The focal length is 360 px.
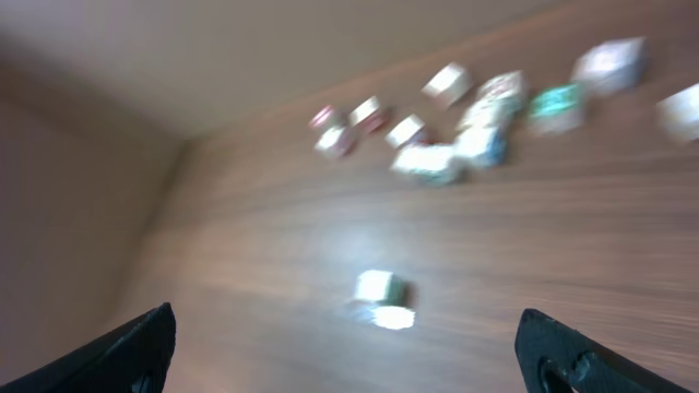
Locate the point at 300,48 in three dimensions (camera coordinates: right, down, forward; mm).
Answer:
(-76, -248, 596)

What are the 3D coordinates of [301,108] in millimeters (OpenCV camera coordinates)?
(-83, -164, 666)

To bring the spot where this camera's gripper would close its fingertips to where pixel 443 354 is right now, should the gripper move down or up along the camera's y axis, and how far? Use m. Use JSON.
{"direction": "down", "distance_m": 0.111}

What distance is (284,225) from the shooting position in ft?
1.809

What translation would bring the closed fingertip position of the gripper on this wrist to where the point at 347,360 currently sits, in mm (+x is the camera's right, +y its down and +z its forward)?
(2, 144, 288)

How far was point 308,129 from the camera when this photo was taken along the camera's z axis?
2.044 ft

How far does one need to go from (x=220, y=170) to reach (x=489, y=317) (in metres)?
0.636

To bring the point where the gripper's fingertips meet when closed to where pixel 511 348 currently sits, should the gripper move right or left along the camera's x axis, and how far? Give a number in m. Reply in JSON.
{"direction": "right", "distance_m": 0.138}

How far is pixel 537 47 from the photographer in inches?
15.65

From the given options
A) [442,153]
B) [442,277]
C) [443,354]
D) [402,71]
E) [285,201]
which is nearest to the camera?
[443,354]

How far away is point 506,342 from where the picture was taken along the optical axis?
0.296m

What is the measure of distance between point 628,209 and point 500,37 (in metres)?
0.262

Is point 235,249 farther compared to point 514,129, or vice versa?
point 235,249

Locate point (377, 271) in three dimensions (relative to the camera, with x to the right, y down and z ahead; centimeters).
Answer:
(3.6, 8.7, 40.7)

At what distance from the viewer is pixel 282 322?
468 millimetres

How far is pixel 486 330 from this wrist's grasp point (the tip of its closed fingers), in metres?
0.261

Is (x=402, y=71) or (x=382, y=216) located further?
(x=402, y=71)

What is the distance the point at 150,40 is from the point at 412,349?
0.697 meters

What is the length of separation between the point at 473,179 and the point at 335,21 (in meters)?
0.324

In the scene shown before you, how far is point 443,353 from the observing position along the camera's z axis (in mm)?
324

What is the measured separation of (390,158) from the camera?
470 millimetres

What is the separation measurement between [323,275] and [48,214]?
717mm

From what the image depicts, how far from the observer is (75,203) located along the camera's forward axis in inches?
32.27

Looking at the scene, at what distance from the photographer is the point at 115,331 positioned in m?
0.076

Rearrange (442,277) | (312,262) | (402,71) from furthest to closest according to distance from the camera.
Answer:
(402,71) > (312,262) > (442,277)

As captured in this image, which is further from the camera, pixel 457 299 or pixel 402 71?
pixel 402 71

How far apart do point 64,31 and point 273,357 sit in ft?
2.457
